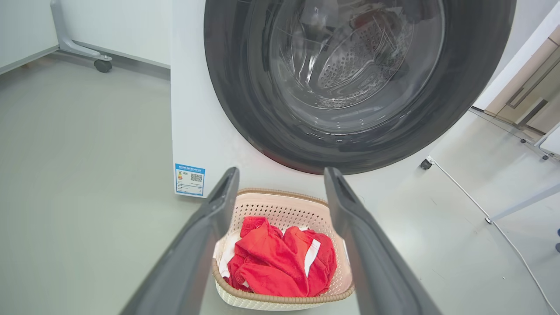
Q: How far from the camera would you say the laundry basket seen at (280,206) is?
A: 53.5 cm
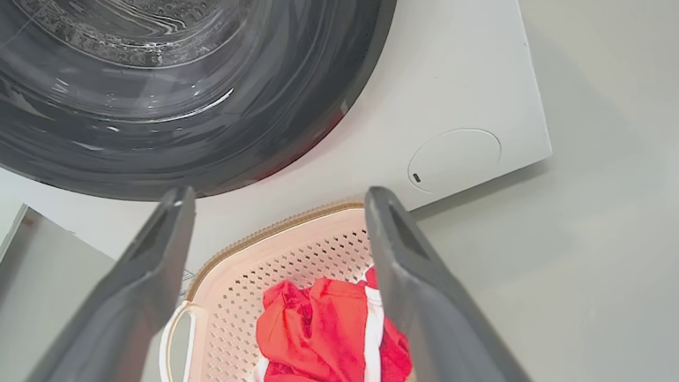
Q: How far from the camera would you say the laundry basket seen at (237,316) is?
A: 57.2 cm
